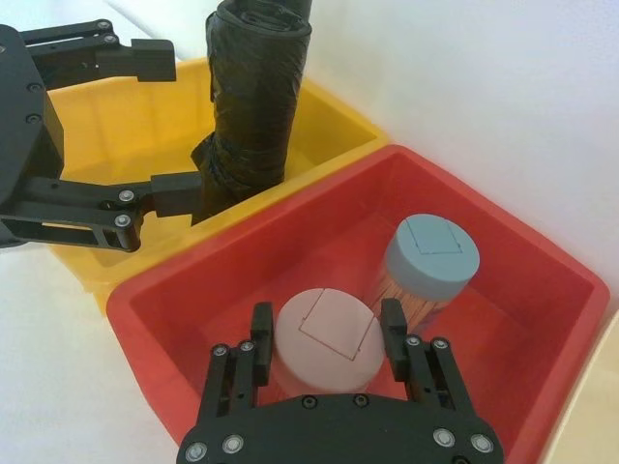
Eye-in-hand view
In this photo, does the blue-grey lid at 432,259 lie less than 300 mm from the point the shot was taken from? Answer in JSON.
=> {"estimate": true}
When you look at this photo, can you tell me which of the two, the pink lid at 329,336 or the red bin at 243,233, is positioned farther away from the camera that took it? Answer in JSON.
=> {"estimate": "red bin"}
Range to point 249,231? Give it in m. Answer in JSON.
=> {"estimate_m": 0.208}
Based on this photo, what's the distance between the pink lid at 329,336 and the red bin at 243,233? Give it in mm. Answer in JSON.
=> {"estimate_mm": 79}
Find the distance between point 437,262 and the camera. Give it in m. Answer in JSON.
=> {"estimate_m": 0.202}
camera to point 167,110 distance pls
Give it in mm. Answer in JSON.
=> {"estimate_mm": 321}
